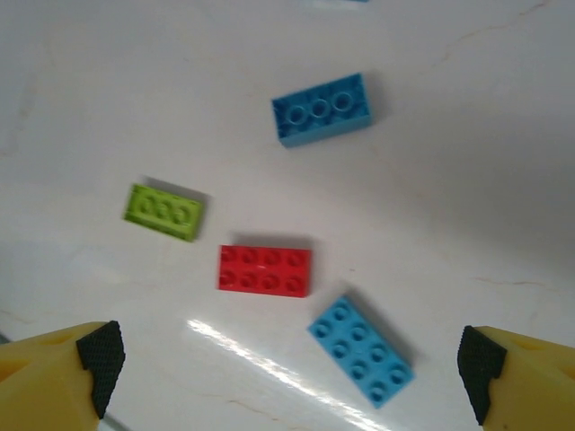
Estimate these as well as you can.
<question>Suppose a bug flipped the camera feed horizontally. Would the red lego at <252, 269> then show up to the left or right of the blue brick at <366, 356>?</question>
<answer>right</answer>
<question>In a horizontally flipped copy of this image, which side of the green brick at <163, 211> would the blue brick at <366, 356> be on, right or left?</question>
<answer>left</answer>
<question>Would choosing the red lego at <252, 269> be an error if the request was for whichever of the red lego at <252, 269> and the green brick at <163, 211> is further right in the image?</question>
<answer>no</answer>
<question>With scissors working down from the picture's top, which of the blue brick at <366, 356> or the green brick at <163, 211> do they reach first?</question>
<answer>the green brick</answer>
